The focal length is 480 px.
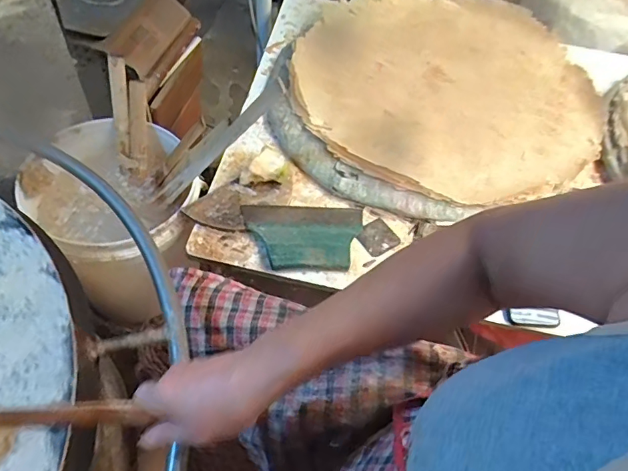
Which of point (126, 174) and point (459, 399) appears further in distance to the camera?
point (126, 174)

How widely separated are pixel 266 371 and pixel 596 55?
1.119 meters

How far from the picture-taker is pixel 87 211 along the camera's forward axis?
2.779 feet

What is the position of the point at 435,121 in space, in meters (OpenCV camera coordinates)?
(0.239, -0.225, 0.942)

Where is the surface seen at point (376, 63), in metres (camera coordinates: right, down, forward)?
(0.132, -0.365, 1.009)

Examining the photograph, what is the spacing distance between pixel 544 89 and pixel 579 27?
716mm

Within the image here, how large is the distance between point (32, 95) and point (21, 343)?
622 millimetres

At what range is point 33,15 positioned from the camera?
0.794 meters

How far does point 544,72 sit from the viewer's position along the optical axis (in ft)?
3.388

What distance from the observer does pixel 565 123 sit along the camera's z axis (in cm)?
93.3

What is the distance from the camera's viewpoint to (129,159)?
2.898ft

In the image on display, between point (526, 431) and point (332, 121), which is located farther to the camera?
point (332, 121)

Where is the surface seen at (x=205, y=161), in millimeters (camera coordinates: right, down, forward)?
(-180, -123, 784)

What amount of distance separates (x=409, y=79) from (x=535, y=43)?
34.9 centimetres

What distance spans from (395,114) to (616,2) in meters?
1.224

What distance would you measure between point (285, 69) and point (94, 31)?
542 millimetres

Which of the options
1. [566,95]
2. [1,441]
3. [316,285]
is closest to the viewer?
[1,441]

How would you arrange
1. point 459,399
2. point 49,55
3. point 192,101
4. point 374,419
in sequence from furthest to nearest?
1. point 192,101
2. point 49,55
3. point 374,419
4. point 459,399

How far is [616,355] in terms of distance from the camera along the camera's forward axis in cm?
22.0

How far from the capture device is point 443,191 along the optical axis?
2.703 feet

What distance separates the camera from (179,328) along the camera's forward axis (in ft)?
1.614

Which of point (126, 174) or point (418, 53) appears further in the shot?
point (418, 53)

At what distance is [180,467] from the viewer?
0.424 m
